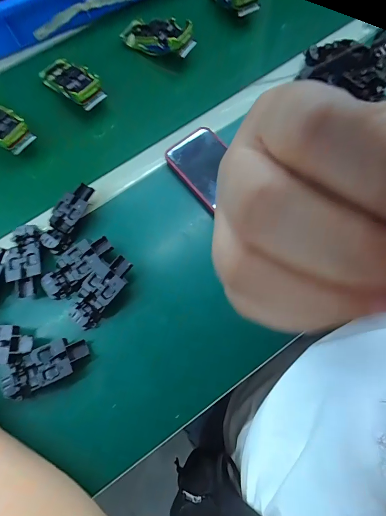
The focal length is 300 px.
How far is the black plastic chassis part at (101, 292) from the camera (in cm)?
37.9
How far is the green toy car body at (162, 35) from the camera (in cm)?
49.5
